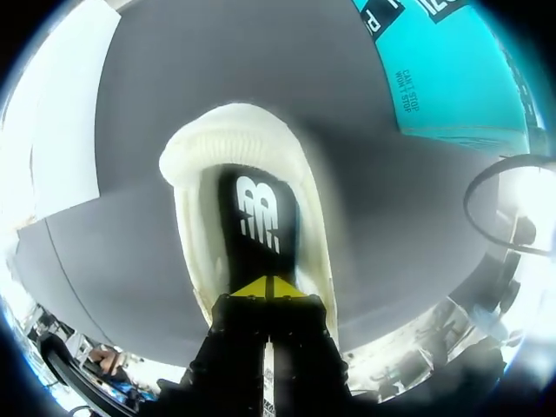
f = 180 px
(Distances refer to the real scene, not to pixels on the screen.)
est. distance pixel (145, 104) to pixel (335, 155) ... 0.198 metres
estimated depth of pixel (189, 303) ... 0.191 metres
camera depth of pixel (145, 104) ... 0.129 metres
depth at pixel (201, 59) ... 0.124 metres
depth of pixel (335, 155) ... 0.162 metres
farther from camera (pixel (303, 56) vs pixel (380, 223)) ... pixel (380, 223)
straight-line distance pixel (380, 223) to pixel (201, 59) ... 0.260 metres
